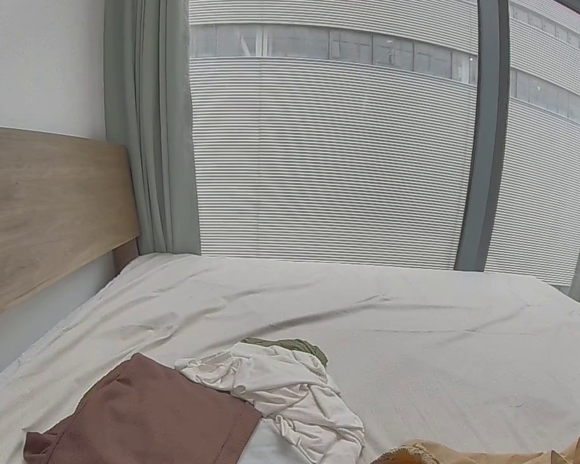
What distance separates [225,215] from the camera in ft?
4.994

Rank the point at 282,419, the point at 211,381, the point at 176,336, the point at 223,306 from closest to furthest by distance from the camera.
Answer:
the point at 282,419, the point at 211,381, the point at 176,336, the point at 223,306

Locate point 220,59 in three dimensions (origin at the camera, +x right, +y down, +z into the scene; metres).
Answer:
(-0.293, -0.791, 1.441)

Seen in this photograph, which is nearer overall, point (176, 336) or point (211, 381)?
point (211, 381)

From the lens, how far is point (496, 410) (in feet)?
1.591

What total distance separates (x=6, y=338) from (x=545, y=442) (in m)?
1.094

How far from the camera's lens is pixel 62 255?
2.541 feet

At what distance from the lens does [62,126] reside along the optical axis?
3.032 feet

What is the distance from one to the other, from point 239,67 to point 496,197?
1328 millimetres

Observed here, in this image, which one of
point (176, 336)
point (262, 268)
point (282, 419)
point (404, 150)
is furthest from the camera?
point (404, 150)

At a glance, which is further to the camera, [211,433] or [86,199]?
[86,199]

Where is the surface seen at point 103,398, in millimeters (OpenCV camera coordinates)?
(-248, 211, 353)

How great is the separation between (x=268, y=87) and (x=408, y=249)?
1.006 m

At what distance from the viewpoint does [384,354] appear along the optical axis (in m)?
0.668

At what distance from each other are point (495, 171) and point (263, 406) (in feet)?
5.140

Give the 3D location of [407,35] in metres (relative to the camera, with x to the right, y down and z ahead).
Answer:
(0.561, -0.955, 1.491)

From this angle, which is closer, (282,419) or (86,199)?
(282,419)

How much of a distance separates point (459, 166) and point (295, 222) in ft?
2.881

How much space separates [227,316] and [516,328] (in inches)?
33.21

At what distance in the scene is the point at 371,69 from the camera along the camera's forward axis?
1501 mm

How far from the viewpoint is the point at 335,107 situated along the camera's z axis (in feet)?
4.966

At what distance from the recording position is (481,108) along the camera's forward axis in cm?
152.4

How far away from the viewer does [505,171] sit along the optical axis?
152.2 centimetres
